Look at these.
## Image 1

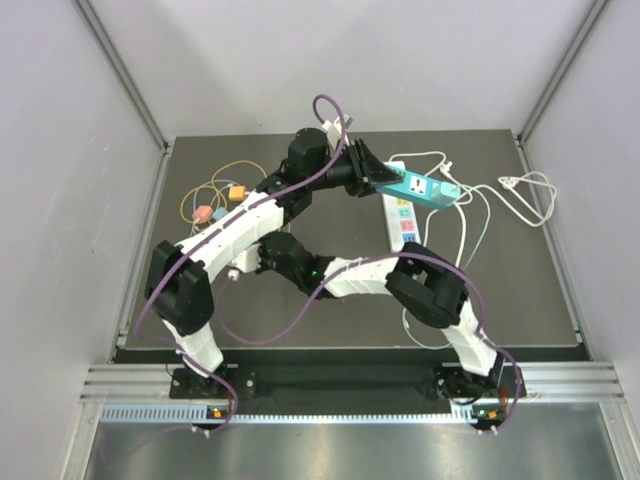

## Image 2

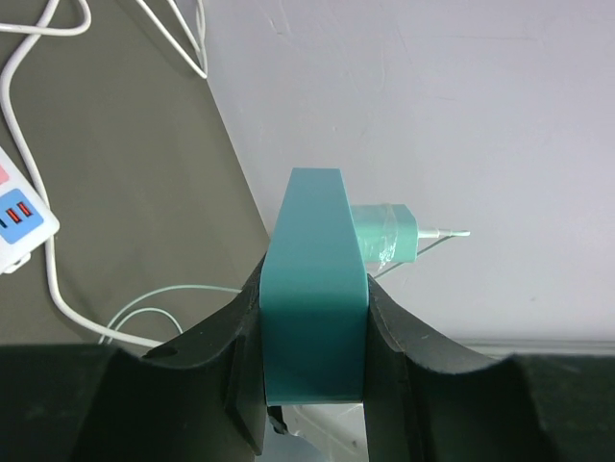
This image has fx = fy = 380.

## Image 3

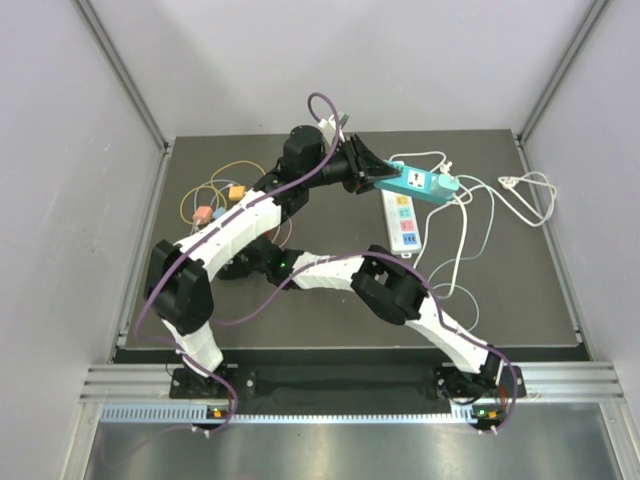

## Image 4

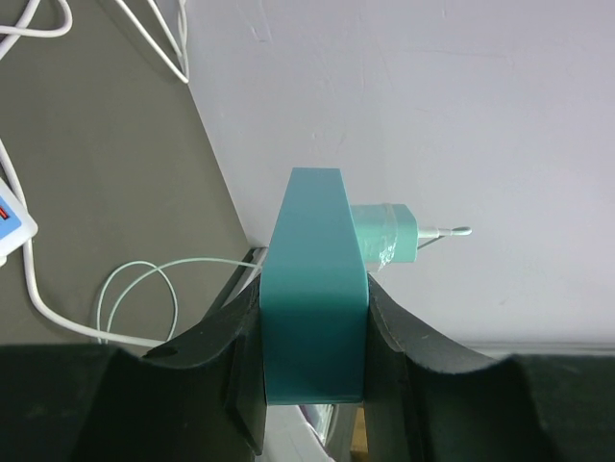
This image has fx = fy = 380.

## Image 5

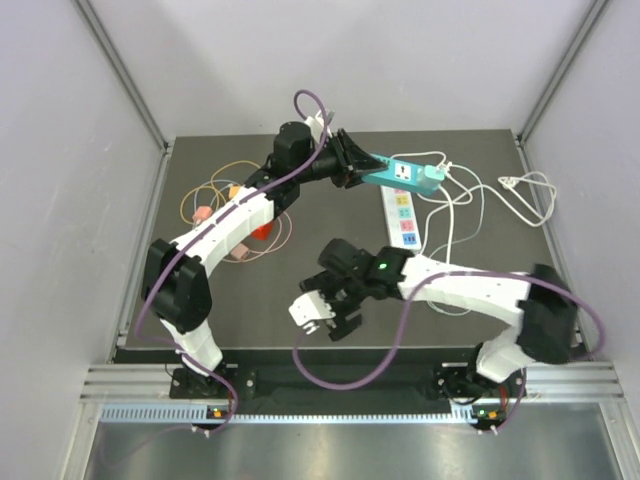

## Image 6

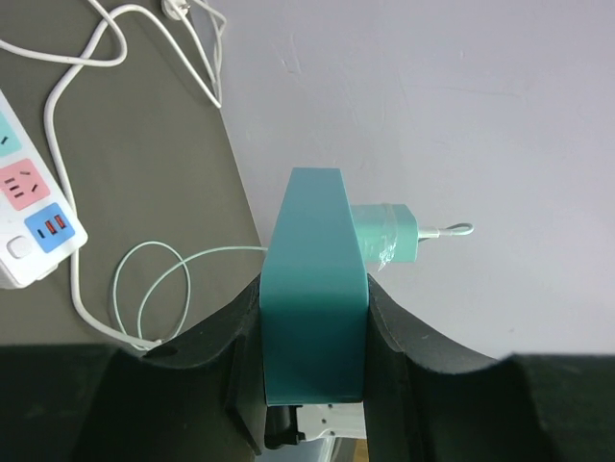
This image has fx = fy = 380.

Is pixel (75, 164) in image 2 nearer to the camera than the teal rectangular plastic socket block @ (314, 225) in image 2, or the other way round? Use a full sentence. Checking the teal rectangular plastic socket block @ (314, 225) in image 2 against pixel (75, 164) in image 2, the one with less depth is the teal rectangular plastic socket block @ (314, 225) in image 2.
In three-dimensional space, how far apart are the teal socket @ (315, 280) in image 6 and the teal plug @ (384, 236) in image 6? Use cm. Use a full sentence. distance from the teal socket @ (315, 280) in image 6 to the teal plug @ (384, 236) in image 6 is roughly 11.0 cm
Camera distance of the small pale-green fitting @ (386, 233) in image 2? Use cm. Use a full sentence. Seen from the camera, the small pale-green fitting @ (386, 233) in image 2 lies at a depth of 21.0 cm.
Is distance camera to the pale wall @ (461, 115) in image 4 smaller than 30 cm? No.
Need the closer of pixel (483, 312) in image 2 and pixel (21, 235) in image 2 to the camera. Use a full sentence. Of pixel (483, 312) in image 2 and pixel (21, 235) in image 2, the camera is closer to pixel (21, 235) in image 2.
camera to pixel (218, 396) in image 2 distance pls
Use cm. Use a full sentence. The photo places pixel (218, 396) in image 2 at a depth of 6.6 cm.
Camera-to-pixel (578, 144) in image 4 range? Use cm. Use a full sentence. From the lens, pixel (578, 144) in image 4 is about 55.8 cm away.
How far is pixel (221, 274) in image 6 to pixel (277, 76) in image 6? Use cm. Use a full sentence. Taking depth into account, pixel (221, 274) in image 6 and pixel (277, 76) in image 6 are 35.1 cm apart.
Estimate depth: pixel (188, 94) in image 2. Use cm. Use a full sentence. Seen from the camera, pixel (188, 94) in image 2 lies at a depth of 55.4 cm.
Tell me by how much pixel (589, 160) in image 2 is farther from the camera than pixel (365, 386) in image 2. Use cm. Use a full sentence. The depth gap between pixel (365, 386) in image 2 and the farther pixel (589, 160) in image 2 is 43.9 cm.
